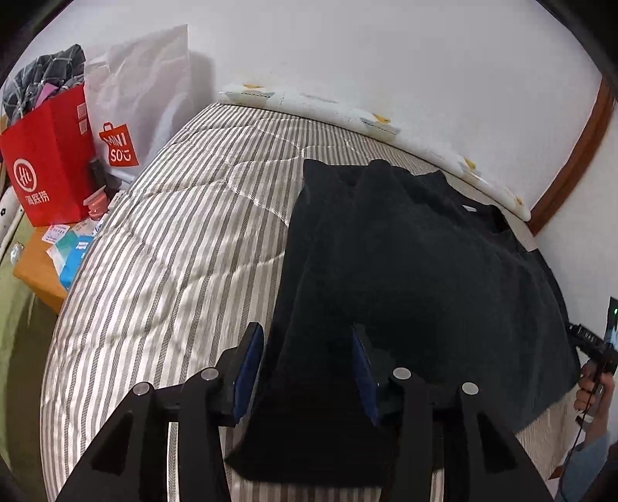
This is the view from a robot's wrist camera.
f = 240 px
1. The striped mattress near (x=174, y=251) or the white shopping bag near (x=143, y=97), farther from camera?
the white shopping bag
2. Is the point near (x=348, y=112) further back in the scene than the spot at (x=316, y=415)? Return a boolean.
true
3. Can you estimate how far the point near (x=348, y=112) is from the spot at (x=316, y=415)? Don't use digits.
forty-two centimetres
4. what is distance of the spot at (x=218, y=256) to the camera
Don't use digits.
sixteen centimetres
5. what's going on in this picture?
a dark garment is spread out on a bed-like padded surface, with two black grippers in front of it, some shopping bags off to the left and a hand holding a device at the right edge.
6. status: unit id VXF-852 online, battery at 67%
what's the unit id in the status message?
it's VXF-852
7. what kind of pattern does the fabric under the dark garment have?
it has thin dark stripes on a pale background.
